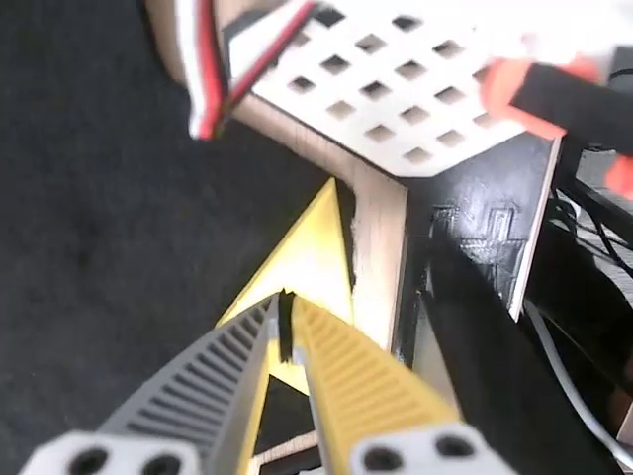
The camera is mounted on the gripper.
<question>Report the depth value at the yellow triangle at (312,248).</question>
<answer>The depth of the yellow triangle at (312,248) is 13.7 cm.</answer>
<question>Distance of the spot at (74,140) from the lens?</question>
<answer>The depth of the spot at (74,140) is 12.6 cm.</answer>
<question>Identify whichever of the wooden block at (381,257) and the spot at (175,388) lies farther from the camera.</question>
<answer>Ranking the wooden block at (381,257) and the spot at (175,388) by depth, the farther comes out as the wooden block at (381,257).</answer>
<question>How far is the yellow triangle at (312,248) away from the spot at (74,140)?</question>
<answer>The distance separating the yellow triangle at (312,248) and the spot at (74,140) is roughly 7.4 cm.</answer>
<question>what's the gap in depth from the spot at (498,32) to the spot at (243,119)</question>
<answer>The difference in camera distance, the spot at (243,119) minus the spot at (498,32), is 2.9 cm.</answer>
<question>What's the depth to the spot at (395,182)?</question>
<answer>From where the picture was taken, the spot at (395,182) is about 13.0 cm away.</answer>
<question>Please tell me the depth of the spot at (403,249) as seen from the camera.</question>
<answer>From the lens, the spot at (403,249) is about 14.2 cm away.</answer>
